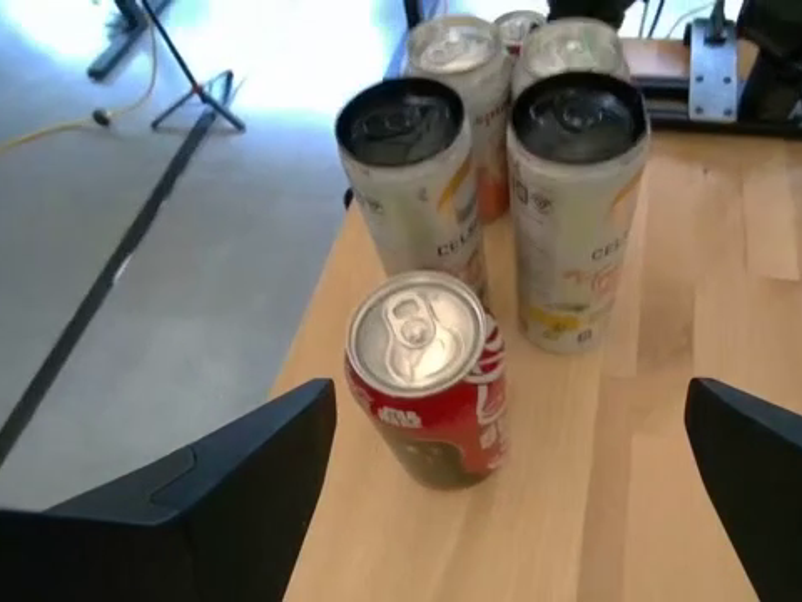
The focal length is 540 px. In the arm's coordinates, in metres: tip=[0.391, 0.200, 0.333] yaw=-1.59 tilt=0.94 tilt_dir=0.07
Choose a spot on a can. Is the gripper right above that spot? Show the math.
Can: at (403, 132)
Going straight down, the gripper lands at: (526, 558)
Offset right in the picture ≈ -0.036 m
Offset up in the picture ≈ 0.136 m
Picture right, in the arm's axes = (cos(yaw), sin(yaw)) = (cos(-1.59), sin(-1.59)) = (-0.019, -1.000)
Picture up, in the arm's axes = (-sin(yaw), cos(yaw)) = (1.000, -0.019)
Move = offset right × picture right + offset up × picture up = -0.036 × (-0.019, -1.000) + 0.136 × (1.000, -0.019) = (0.137, 0.033) m
Goal = tip + move = (0.391, 0.200) + (0.137, 0.033) = (0.528, 0.233) m
Length of the move = √(0.137² + 0.033²) = 0.141 m
Lined up (within 0.02 m)? 0.141 ≥ 0.02, so no
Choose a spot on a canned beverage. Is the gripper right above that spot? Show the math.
Canned beverage: at (425, 350)
Going straight down, the gripper lands at: (526, 558)
Offset right in the picture ≈ -0.030 m
Offset up in the picture ≈ 0.053 m
Picture right, in the arm's axes = (cos(yaw), sin(yaw)) = (cos(-1.59), sin(-1.59)) = (-0.019, -1.000)
Picture up, in the arm's axes = (-sin(yaw), cos(yaw)) = (1.000, -0.019)
Move = offset right × picture right + offset up × picture up = -0.030 × (-0.019, -1.000) + 0.053 × (1.000, -0.019) = (0.054, 0.029) m
Goal = tip + move = (0.391, 0.200) + (0.054, 0.029) = (0.445, 0.229) m
Length of the move = √(0.054² + 0.029²) = 0.061 m
Lined up (within 0.02 m)? 0.061 ≥ 0.02, so no
